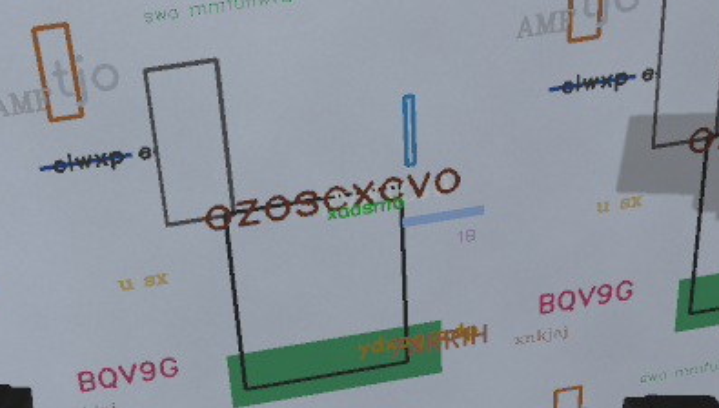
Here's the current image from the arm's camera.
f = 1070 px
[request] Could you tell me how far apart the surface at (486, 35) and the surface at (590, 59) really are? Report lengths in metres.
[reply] 0.022
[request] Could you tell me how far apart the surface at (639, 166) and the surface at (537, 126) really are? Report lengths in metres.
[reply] 0.025
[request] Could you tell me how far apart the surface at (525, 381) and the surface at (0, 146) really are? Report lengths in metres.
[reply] 0.126
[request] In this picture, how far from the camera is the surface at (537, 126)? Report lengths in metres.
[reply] 0.219
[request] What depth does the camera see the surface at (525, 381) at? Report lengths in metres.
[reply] 0.246
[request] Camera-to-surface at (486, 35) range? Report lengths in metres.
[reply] 0.207
